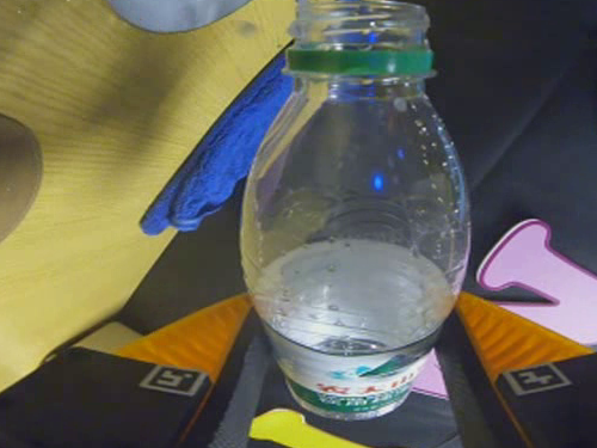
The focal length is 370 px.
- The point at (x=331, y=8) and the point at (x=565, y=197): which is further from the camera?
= point at (x=565, y=197)
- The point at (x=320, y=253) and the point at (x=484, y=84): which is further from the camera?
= point at (x=484, y=84)
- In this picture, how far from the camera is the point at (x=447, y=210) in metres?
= 0.089
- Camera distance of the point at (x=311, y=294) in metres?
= 0.098
